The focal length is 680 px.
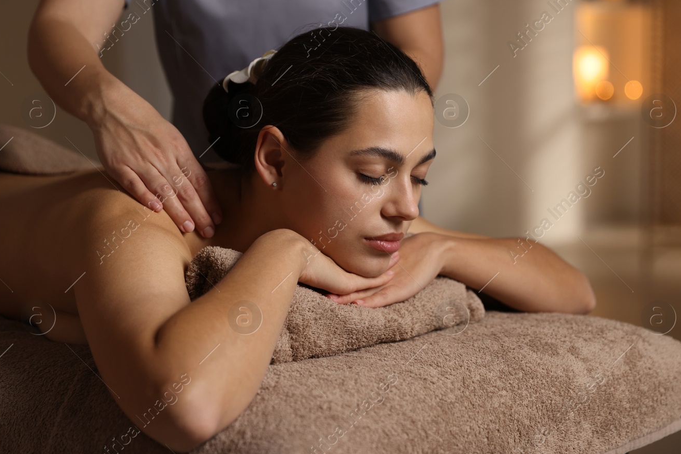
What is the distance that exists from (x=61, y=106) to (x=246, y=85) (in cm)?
30

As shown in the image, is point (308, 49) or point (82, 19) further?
point (82, 19)

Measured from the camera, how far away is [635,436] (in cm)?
89

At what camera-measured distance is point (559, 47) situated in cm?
476

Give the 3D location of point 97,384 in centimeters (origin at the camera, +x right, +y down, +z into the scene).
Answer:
(-27, 17, 77)

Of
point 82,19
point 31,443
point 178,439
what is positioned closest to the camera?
point 178,439

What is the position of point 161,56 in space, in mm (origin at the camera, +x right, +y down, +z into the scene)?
(-387, -369, 1477)

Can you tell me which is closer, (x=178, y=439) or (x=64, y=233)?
(x=178, y=439)

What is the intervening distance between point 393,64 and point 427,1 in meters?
0.48

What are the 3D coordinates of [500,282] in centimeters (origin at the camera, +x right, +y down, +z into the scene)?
(25, 9, 108)

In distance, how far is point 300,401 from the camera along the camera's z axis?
66 cm

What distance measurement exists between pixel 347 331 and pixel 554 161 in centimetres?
436

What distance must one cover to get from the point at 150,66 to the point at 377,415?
2.06 m

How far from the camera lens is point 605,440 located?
2.80 ft

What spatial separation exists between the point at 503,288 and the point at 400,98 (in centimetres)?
35

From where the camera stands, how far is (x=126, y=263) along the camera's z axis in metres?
0.75

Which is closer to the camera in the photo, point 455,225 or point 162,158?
point 162,158

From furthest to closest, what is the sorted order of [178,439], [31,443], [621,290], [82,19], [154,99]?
[621,290] > [154,99] > [82,19] > [31,443] > [178,439]

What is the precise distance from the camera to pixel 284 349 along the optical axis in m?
0.79

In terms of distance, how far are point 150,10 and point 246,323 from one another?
199cm

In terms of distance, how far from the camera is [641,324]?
2.66m

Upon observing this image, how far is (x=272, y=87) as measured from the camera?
1.01 metres

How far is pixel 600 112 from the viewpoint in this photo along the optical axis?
5561 millimetres
